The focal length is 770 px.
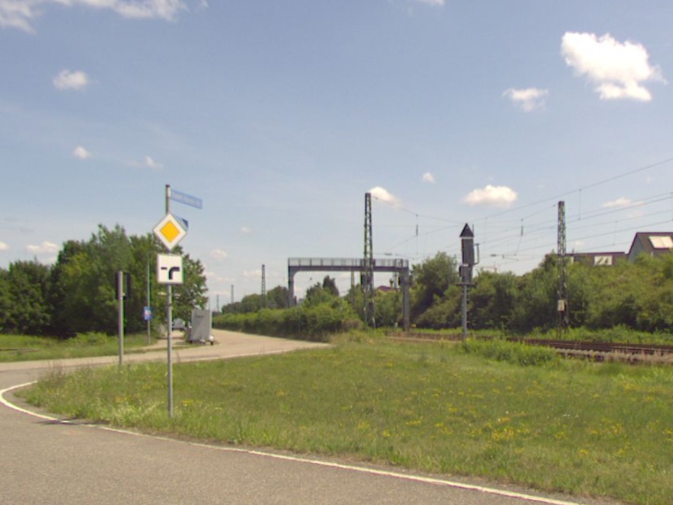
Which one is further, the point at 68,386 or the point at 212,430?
the point at 68,386

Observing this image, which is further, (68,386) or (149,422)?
(68,386)

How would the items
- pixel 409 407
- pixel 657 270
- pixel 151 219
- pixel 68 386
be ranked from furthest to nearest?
1. pixel 657 270
2. pixel 68 386
3. pixel 409 407
4. pixel 151 219

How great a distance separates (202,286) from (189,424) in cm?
6915

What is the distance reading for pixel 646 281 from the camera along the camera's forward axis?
63747 mm

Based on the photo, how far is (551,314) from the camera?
6999cm

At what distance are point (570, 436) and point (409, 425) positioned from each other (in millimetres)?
2714

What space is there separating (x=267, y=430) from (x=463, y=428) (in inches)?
112

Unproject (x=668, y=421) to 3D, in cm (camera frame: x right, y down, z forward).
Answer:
(519, 255, 1160)

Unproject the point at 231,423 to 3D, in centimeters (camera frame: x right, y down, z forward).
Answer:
(-135, 216, 1001)

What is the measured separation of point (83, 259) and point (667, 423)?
67002mm

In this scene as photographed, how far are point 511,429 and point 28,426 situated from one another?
6.72m

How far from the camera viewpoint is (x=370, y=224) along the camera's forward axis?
57.2 m

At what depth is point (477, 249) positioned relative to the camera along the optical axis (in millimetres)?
38973

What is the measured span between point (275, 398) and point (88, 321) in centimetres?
5934

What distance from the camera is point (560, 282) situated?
6862cm

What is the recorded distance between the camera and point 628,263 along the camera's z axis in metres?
74.0

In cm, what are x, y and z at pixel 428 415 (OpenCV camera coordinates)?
(159, 271, 1307)

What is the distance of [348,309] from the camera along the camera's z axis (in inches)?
2270

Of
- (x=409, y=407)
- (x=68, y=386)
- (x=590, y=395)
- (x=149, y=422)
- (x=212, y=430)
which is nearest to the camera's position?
(x=212, y=430)

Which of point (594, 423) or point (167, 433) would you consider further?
point (594, 423)

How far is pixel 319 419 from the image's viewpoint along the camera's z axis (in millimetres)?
11631

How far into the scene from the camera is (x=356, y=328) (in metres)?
53.6
